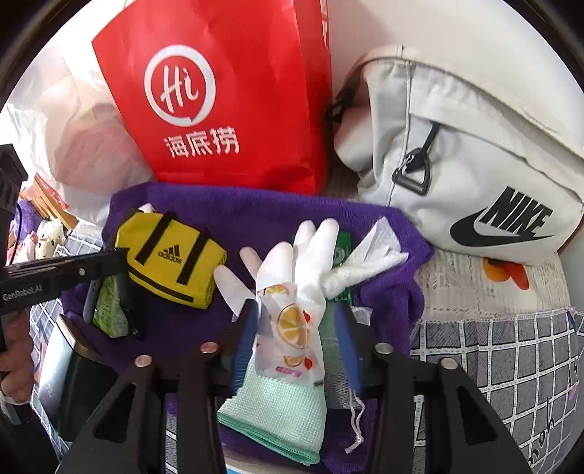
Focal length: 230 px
- Camera distance of the purple towel seen at (x=255, y=211) (cm)? Roughly is fine. Just the number.
= 22
- So how far away from us is the point at (x=182, y=215) in this picture (cm)? Roughly is fine. Just the number.
= 25
- What's the distance to the fruit-print packet seen at (x=292, y=328) from the camera position (cm)? Roughly is fine. Just the number.
= 12
- Is the grey Nike bag seen at (x=474, y=164) located more distant from the camera compared to the point at (x=223, y=117)? Return a boolean.
= False
- Find which of the green cuff seen at (x=277, y=416) and the crumpled white tissue seen at (x=369, y=255) lies farther from the camera.
= crumpled white tissue
- Say the depth of the red paper bag seen at (x=226, y=91). Use cm. Roughly is fine. Just the number.
= 14
- Determine the distance from the red paper bag seen at (x=226, y=91) to the grey Nike bag seen at (x=474, y=164). Use cm. Roughly is fine. Just the number.
= 20
